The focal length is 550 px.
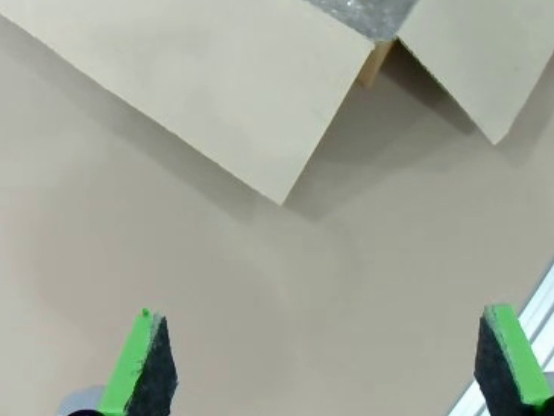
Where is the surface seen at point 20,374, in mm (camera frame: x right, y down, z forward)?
(-218, 143, 421)

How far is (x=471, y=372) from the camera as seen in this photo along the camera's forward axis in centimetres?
39.2

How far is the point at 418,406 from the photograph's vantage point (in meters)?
0.395

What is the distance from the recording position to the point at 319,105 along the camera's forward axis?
1.086 feet

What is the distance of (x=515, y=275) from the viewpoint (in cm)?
39.2

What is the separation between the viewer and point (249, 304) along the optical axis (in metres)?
0.407

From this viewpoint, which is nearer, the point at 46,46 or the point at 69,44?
the point at 69,44

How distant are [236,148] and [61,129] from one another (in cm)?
15.9

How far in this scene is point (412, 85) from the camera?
401 mm

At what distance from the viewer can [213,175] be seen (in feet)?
1.350

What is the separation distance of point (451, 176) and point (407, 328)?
0.118 metres

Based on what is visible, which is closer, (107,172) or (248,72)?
(248,72)

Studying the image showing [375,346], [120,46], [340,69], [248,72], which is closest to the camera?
[340,69]

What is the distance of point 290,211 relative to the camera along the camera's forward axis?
1.332ft

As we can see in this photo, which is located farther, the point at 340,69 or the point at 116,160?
the point at 116,160

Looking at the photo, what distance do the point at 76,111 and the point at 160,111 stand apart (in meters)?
0.090

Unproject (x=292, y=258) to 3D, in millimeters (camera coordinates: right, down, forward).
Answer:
(11, 38, 405)

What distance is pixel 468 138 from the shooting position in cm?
39.7

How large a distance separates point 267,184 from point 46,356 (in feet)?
0.777

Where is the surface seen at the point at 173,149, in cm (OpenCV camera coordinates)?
(-7.9, -4.4, 41.4)

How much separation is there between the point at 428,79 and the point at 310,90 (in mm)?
122

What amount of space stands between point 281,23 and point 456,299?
0.236 metres

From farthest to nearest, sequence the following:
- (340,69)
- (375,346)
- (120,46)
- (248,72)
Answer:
(375,346), (120,46), (248,72), (340,69)
